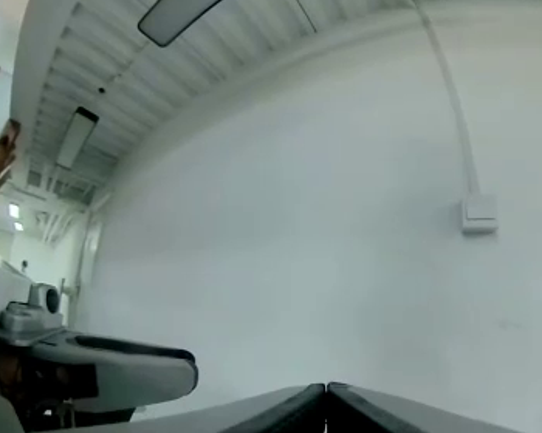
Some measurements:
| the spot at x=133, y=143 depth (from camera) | 91 in. |
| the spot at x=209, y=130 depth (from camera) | 53 in. |
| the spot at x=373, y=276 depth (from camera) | 21 in. |
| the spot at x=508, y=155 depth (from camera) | 16 in. |
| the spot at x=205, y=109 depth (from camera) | 60 in. |
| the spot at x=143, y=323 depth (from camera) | 46 in. |
